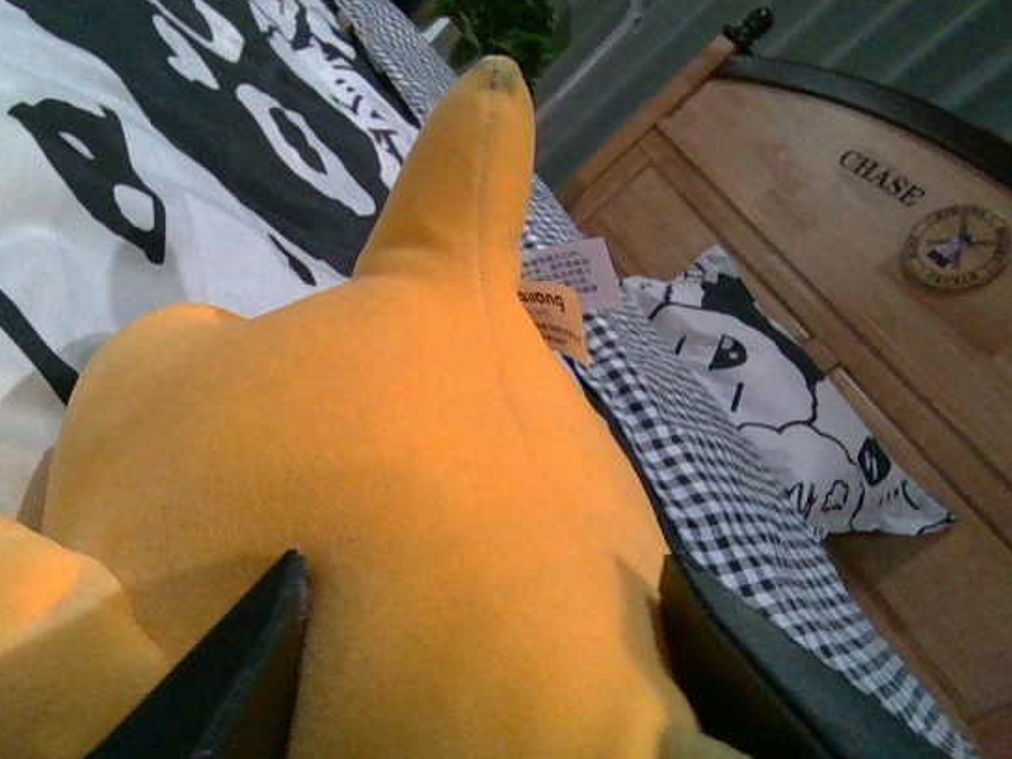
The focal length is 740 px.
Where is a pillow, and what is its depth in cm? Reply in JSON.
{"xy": [772, 395], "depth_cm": 130.8}
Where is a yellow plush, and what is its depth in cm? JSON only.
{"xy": [382, 423], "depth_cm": 11.3}
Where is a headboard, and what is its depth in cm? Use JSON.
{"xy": [864, 240], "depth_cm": 144.4}
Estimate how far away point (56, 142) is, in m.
0.257
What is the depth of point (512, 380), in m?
0.130
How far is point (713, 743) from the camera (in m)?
0.075
